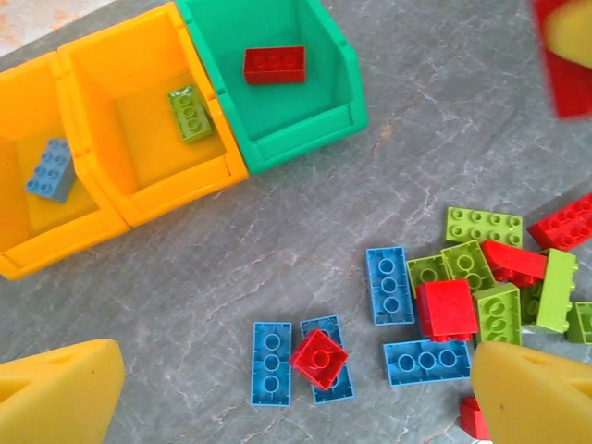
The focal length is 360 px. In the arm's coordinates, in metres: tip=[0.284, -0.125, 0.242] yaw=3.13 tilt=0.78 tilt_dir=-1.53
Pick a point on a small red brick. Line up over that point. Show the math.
Small red brick: at (319, 358)
Where the gripper would land: (314, 349)
Gap right in the image ~ 0.004 m
Gap up in the image ~ -0.006 m
Image right, in the arm's axes = (cos(yaw), sin(yaw)) = (cos(3.13), sin(3.13)) = (-1.000, 0.012)
Image up, in the arm's axes = (-sin(yaw), cos(yaw)) = (-0.012, -1.000)
Move = gap right * image right + gap up * image up = 0.004 * (-1.000, 0.012) + (-0.006) * (-0.012, -1.000) = (-0.004, 0.006) m
New position = tip + move = (0.284, -0.125) + (-0.004, 0.006) = (0.280, -0.119) m
Length of the move = sqrt((-0.004)**2 + 0.006**2) = 0.007 m
Lined up before moving (within 0.02 m)? 0.007 < 0.02, so yes
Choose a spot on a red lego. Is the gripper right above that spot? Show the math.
Red lego: at (274, 65)
Where the gripper would land: (314, 349)
Gap right in the image ~ -0.034 m
Gap up in the image ~ 0.283 m
Image right, in the arm's axes = (cos(yaw), sin(yaw)) = (cos(3.13), sin(3.13)) = (-1.000, 0.012)
Image up, in the arm's axes = (-sin(yaw), cos(yaw)) = (-0.012, -1.000)
Move = gap right * image right + gap up * image up = -0.034 * (-1.000, 0.012) + 0.283 * (-0.012, -1.000) = (0.031, -0.283) m
New position = tip + move = (0.284, -0.125) + (0.031, -0.283) = (0.315, -0.408) m
Length of the move = sqrt(0.031**2 + (-0.283)**2) = 0.285 m
Lined up (within 0.02 m)? 0.285 >= 0.02, so no
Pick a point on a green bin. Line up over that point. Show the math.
Green bin: at (305, 139)
Where the gripper would land: (314, 349)
Gap right in the image ~ -0.003 m
Gap up in the image ~ 0.183 m
Image right, in the arm's axes = (cos(yaw), sin(yaw)) = (cos(3.13), sin(3.13)) = (-1.000, 0.012)
Image up, in the arm's axes = (-sin(yaw), cos(yaw)) = (-0.012, -1.000)
Move = gap right * image right + gap up * image up = -0.003 * (-1.000, 0.012) + 0.183 * (-0.012, -1.000) = (0.001, -0.183) m
New position = tip + move = (0.284, -0.125) + (0.001, -0.183) = (0.285, -0.308) m
Length of the move = sqrt(0.001**2 + (-0.183)**2) = 0.183 m
Lined up before moving (within 0.02 m)? 0.183 >= 0.02, so no
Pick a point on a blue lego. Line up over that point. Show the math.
Blue lego: at (51, 171)
Where the gripper would land: (314, 349)
Gap right in the image ~ -0.263 m
Gap up in the image ~ 0.172 m
Image right, in the arm's axes = (cos(yaw), sin(yaw)) = (cos(3.13), sin(3.13)) = (-1.000, 0.012)
Image up, in the arm's axes = (-sin(yaw), cos(yaw)) = (-0.012, -1.000)
Move = gap right * image right + gap up * image up = -0.263 * (-1.000, 0.012) + 0.172 * (-0.012, -1.000) = (0.261, -0.175) m
New position = tip + move = (0.284, -0.125) + (0.261, -0.175) = (0.545, -0.300) m
Length of the move = sqrt(0.261**2 + (-0.175)**2) = 0.314 m
Lined up before moving (within 0.02 m)? 0.314 >= 0.02, so no
